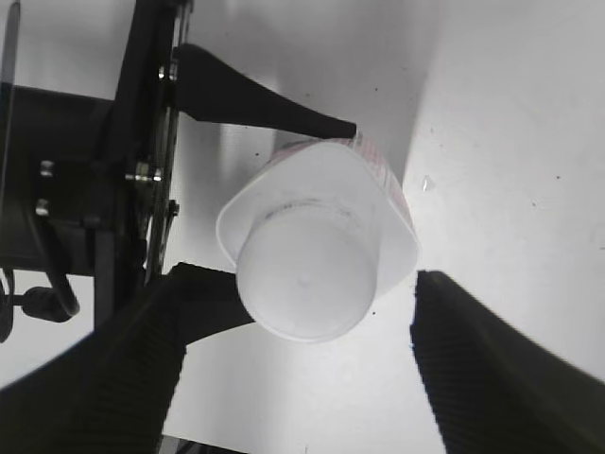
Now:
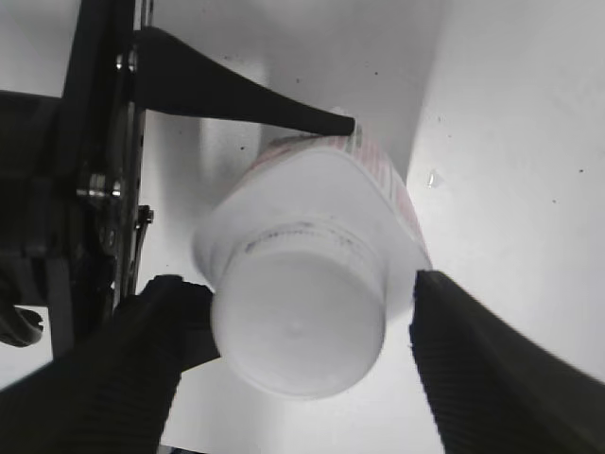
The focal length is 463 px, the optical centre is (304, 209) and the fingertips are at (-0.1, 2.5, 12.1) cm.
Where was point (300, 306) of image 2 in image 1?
[308, 261]
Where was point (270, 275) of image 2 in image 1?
[285, 236]
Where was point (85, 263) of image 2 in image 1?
[124, 242]
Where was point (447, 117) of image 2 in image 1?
[439, 128]
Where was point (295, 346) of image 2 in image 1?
[303, 295]
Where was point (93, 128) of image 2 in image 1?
[138, 126]
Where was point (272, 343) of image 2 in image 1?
[285, 292]
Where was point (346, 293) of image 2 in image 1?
[345, 250]
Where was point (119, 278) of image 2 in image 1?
[151, 258]
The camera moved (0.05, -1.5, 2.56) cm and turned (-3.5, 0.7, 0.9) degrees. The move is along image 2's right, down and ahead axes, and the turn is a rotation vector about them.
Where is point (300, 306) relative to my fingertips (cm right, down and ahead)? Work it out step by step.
Same point in image 1: (308, 261)
Lens distortion: small
With the camera's turn undone = (308, 261) rotated by (3.5, -0.7, -0.9) degrees = (303, 232)
Parallax in y = 232 − 306 = -74 px
Pixels from centre = 232 − 209 = 23 px
Depth = (focal length × move down − pixels from centre × move ahead) ÷ parallax = (463 × (-1.5) − 23 × 2.56) ÷ (-74) = (-694.5 − 58.88) ÷ (-74) = -753.38 ÷ (-74) = 10.2 cm
Right of the camera = (x − centre x) × depth ÷ focal length = (300 − 304) × 10.2 ÷ 463 = -0.1 cm
Down from the camera = (y − centre y) × depth ÷ focal length = (306 − 209) × 10.2 ÷ 463 = 2.1 cm
Offset = (right, down, depth) − fingertips = (-0.1, 2.1, 10.2) − (-0.1, 2.5, 12.1) = (0.0, -0.4, -1.9) cm
Between the fingers? maybe
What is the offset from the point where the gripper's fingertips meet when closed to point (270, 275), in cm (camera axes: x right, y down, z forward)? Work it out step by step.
Same point in image 1: (285, 236)
Lens distortion: small
With the camera's turn undone = (285, 236) rotated by (3.5, -0.7, -0.9) degrees = (280, 208)
Parallax in y = 208 − 275 = -67 px
Pixels from centre = 208 − 209 = -1 px
Depth = (focal length × move down − pixels from centre × move ahead) ÷ parallax = (463 × (-1.5) − (-1) × 2.56) ÷ (-67) = (-694.5 − (-2.56)) ÷ (-67) = -691.94 ÷ (-67) = 10.3 cm
Right of the camera = (x − centre x) × depth ÷ focal length = (270 − 304) × 10.3 ÷ 463 = -0.8 cm
Down from the camera = (y − centre y) × depth ÷ focal length = (275 − 209) × 10.3 ÷ 463 = 1.5 cm
Offset = (right, down, depth) − fingertips = (-0.8, 1.5, 10.3) − (-0.1, 2.5, 12.1) = (-0.7, -1.0, -1.8) cm
Between the fingers? maybe
